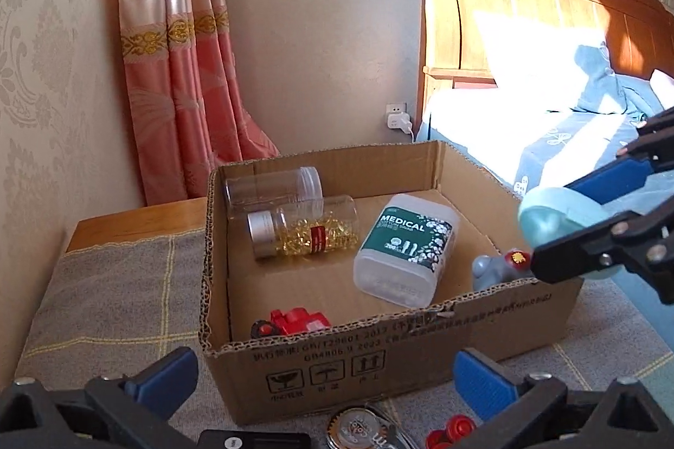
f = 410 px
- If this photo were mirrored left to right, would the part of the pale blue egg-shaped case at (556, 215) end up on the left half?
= yes
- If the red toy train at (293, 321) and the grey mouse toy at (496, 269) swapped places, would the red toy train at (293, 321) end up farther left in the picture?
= no
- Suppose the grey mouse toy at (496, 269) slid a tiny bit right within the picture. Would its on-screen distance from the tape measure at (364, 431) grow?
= yes
